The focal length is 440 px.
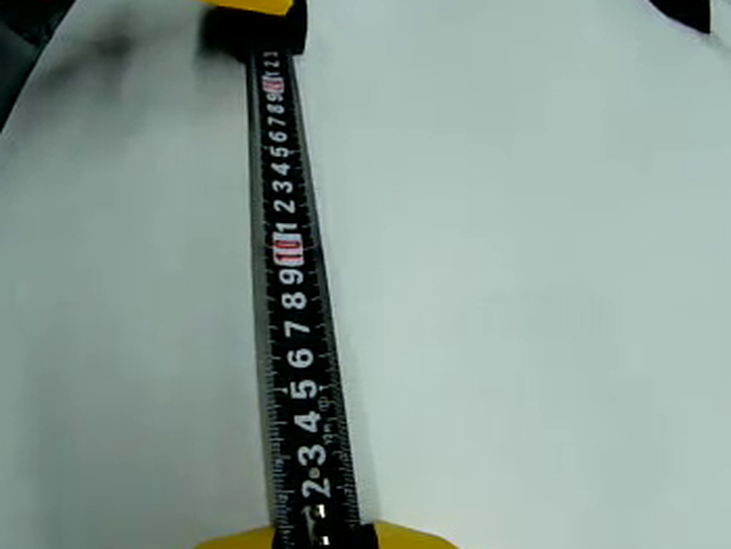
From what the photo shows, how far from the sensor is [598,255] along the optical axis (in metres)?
0.17

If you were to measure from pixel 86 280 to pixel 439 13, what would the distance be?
25.8cm

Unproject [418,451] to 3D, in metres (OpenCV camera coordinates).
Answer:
(0.018, 0.057, 0.135)

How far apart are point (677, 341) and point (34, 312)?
0.910 feet

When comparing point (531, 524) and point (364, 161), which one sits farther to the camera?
point (364, 161)

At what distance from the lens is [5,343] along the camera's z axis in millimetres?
141

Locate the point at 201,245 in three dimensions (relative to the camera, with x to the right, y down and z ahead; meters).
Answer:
(-0.064, -0.012, 0.166)

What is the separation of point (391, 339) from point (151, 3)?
1.072 feet

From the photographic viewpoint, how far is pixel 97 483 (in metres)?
0.12

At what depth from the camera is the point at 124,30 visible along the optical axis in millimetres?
257

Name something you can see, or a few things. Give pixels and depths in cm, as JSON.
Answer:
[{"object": "blade", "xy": [295, 343], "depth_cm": 12.7}]

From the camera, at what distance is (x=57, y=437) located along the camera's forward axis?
0.416ft

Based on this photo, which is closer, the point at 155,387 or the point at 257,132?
the point at 155,387

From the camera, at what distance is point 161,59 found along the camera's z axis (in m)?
0.23

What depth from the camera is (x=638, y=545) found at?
4.71 inches

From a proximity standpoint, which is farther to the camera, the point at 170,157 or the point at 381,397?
the point at 170,157

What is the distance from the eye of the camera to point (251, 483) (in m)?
0.13

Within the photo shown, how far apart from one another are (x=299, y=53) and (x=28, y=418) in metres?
0.23
